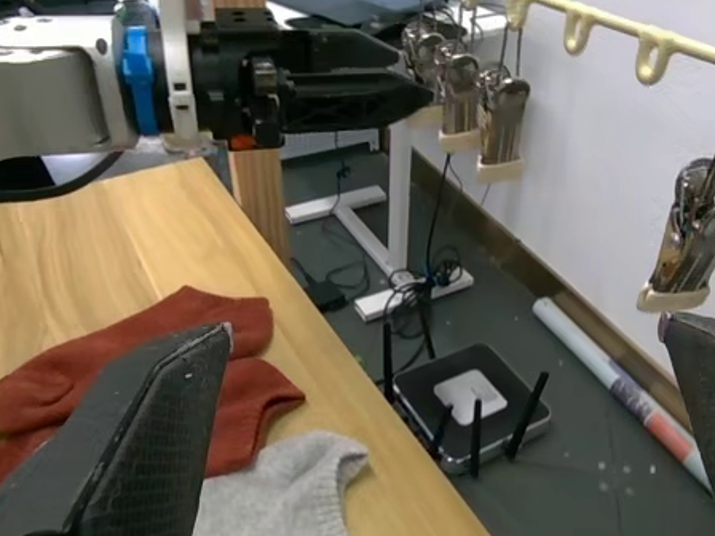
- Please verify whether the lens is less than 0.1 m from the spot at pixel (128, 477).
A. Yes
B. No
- A.
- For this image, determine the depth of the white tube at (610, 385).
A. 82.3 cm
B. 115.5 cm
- B.
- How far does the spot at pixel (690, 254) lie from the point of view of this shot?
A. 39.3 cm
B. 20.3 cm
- B.
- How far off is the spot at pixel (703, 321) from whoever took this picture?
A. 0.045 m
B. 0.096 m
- B.
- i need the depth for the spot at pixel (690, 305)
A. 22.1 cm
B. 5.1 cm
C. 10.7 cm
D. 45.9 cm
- A.
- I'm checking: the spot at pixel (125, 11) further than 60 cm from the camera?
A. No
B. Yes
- A.
